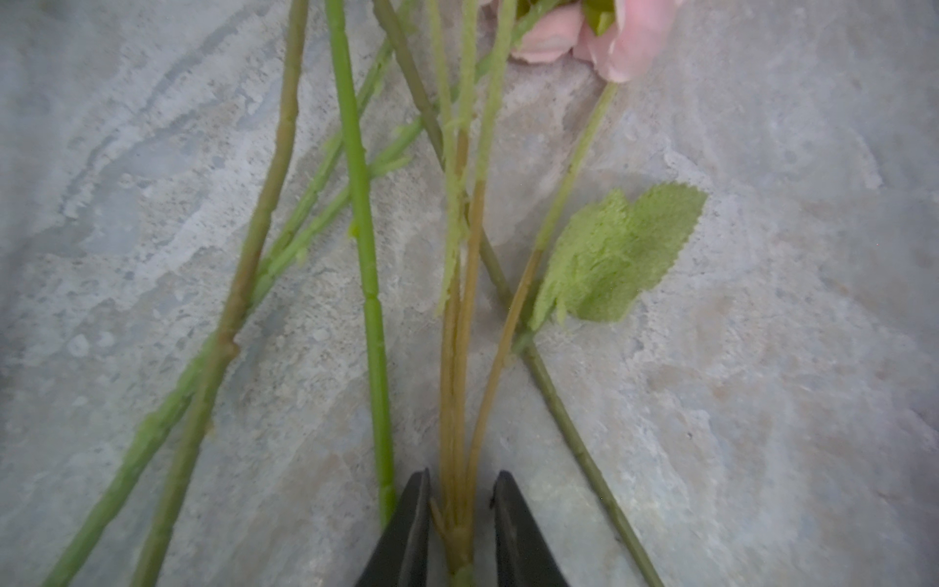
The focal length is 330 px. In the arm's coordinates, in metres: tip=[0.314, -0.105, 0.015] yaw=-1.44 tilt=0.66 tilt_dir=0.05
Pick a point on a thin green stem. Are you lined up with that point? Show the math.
Thin green stem: at (360, 178)
Spot straight below the gripper: (458, 488)
Offset right in the picture ≈ -0.029 m
Offset up in the picture ≈ 0.085 m
Picture right, in the arm's axes = (cos(yaw), sin(yaw)) = (cos(-1.44), sin(-1.44)) = (0.130, -0.991)
Picture up, in the arm's axes = (-sin(yaw), cos(yaw)) = (0.991, 0.130)
Move = offset right × picture right + offset up × picture up = -0.029 × (0.130, -0.991) + 0.085 × (0.991, 0.130) = (0.080, 0.040) m
Goal = tip + move = (0.314, -0.105) + (0.080, 0.040) = (0.394, -0.065) m
Length of the move = √(0.080² + 0.040²) = 0.089 m
Lined up (within 0.02 m)? 0.089 ≥ 0.02, so no
